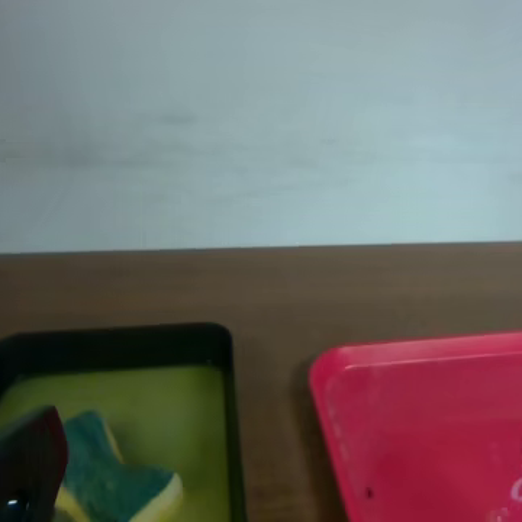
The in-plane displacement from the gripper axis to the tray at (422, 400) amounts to 9.9 cm right and 19.3 cm down.
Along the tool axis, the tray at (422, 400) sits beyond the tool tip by 21.9 cm.
